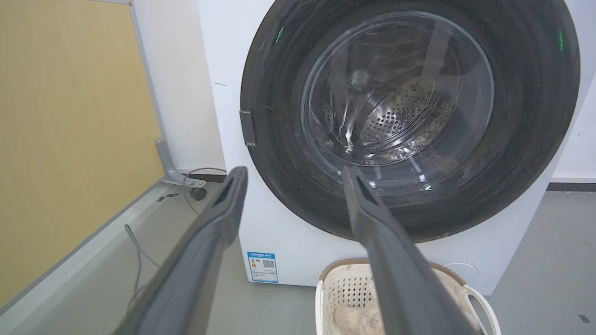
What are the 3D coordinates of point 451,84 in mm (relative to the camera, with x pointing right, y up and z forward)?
(256, 138, 389)

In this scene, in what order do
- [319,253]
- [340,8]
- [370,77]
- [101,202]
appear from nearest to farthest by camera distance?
[340,8] → [370,77] → [319,253] → [101,202]

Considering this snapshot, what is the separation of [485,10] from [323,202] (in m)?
0.379

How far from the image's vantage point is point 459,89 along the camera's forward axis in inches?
15.31

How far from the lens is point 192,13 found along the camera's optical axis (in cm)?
83.7

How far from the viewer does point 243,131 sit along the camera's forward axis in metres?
0.409

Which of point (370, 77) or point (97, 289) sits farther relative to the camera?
point (97, 289)

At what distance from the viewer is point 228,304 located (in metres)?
0.640

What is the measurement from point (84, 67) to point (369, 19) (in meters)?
0.853

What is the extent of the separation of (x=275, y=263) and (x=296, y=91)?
0.418 m

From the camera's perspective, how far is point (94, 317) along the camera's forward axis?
2.043 feet

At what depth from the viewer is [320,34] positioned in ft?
1.147

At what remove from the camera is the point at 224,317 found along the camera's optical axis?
612 millimetres

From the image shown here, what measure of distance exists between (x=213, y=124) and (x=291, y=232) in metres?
0.691

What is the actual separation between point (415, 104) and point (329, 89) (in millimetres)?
159

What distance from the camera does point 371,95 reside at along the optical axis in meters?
0.433

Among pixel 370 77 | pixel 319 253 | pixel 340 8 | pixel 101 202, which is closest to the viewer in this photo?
pixel 340 8

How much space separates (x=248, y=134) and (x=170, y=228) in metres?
0.708

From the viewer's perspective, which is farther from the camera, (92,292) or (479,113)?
(92,292)

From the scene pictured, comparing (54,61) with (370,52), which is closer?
(370,52)

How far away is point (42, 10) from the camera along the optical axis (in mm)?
570

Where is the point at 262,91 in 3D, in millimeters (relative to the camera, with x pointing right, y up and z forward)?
(-58, 121, 384)

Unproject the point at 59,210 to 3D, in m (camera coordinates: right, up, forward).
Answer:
(-0.692, -0.126, 0.683)
